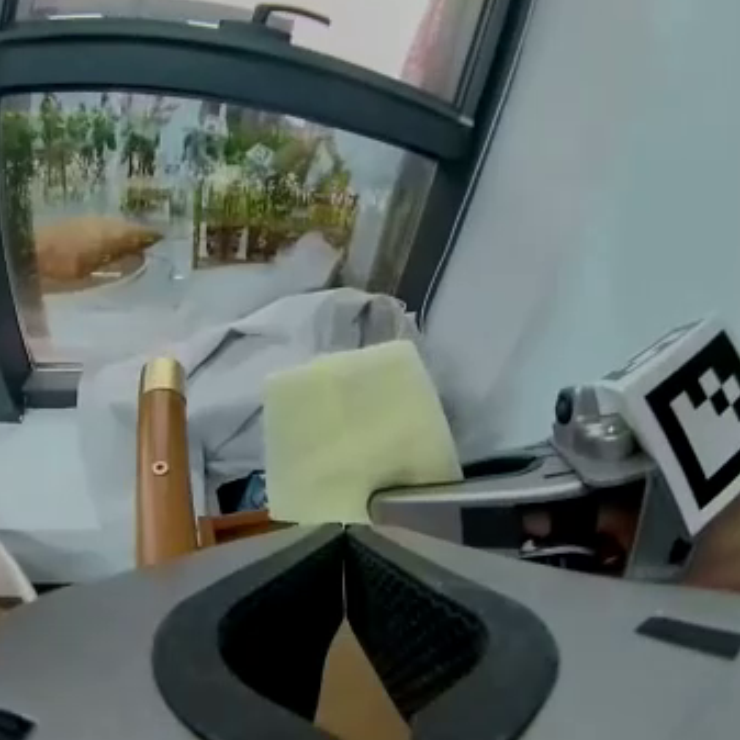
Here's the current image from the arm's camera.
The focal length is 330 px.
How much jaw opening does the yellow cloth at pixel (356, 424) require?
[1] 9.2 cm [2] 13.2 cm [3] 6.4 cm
[1]

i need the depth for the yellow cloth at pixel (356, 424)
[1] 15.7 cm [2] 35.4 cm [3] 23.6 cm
[1]

